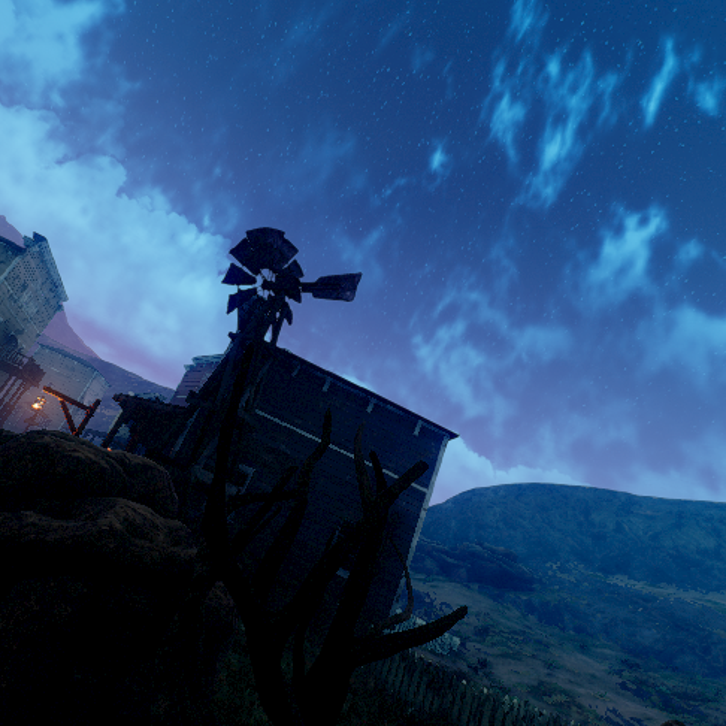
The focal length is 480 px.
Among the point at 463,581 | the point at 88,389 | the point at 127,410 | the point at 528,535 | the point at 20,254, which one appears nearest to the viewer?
the point at 127,410

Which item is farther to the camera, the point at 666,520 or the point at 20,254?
the point at 666,520

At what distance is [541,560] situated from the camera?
197 ft

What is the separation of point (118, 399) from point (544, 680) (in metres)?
26.7

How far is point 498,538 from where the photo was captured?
214 feet

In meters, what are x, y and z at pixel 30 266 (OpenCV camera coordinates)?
(-23.28, -6.75, 30.95)

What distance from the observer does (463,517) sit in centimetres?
6960

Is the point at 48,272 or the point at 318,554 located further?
the point at 48,272

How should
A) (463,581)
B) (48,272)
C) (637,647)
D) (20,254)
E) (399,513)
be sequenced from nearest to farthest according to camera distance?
(399,513)
(20,254)
(48,272)
(637,647)
(463,581)

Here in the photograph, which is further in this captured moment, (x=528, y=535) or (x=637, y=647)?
(x=528, y=535)

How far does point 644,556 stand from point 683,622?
1838cm

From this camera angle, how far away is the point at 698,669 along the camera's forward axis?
126 ft

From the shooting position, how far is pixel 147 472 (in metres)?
5.14

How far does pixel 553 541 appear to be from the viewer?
64870 millimetres

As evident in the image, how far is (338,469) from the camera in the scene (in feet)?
50.7

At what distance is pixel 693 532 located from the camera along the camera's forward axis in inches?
2516

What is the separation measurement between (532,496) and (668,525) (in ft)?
52.2

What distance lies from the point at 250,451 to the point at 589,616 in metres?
43.7

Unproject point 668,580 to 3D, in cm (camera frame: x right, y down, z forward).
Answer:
(3292, 2352, 5717)

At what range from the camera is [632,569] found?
5913 centimetres

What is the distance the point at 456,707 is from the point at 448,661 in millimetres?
19231

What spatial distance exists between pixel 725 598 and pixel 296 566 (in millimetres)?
56161

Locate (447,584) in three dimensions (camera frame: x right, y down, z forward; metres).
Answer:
(7.55, 20.60, 46.94)
